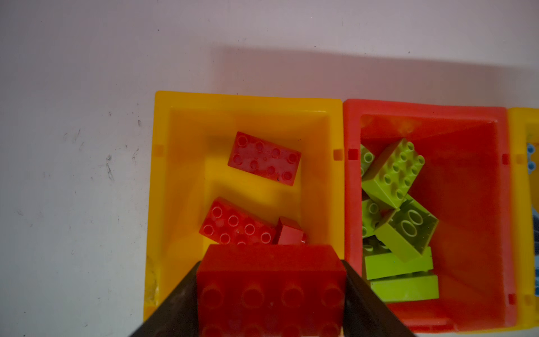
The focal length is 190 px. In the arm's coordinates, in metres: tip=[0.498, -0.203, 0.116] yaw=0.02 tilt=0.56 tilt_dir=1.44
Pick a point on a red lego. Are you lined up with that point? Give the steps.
Red lego: pixel (271, 291)
Where the gripper would land: (269, 274)
Offset right in the picture ≈ -0.002 m
Offset up in the picture ≈ 0.003 m
Picture right, in the arm's axes = (cos(yaw), sin(yaw)) = (cos(0.02), sin(0.02)) = (1.000, 0.020)
Picture up, in the arm's axes = (-sin(yaw), cos(yaw)) = (-0.020, 1.000)
Move = offset right · picture right + offset up · picture up = -0.002 · (1.000, 0.020) + 0.003 · (-0.020, 1.000) = (-0.002, 0.003) m
New position = tip + move = (0.498, -0.203) + (-0.002, 0.003) = (0.496, -0.200) m
Distance to move = √((-0.002)² + 0.003²) = 0.004 m
Lined up (within 0.02 m)? 0.004 < 0.02, so yes
